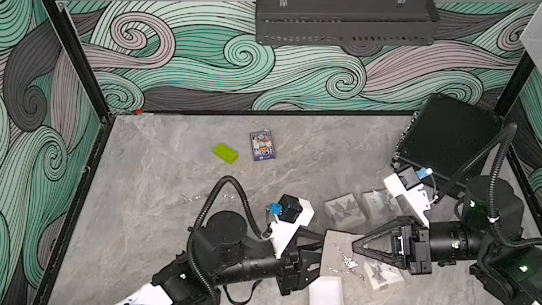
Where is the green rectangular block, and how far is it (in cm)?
(222, 150), 112.0 cm
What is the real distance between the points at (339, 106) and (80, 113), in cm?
74.5
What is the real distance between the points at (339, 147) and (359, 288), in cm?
40.0
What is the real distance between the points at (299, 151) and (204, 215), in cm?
60.8
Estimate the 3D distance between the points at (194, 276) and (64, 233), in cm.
63.2
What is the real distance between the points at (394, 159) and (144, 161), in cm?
66.3
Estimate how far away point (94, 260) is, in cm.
94.1
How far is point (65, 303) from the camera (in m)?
0.878
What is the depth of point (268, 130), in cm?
117.8
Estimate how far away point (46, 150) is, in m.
0.988
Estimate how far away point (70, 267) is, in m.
0.929
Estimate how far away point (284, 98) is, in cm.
122.4
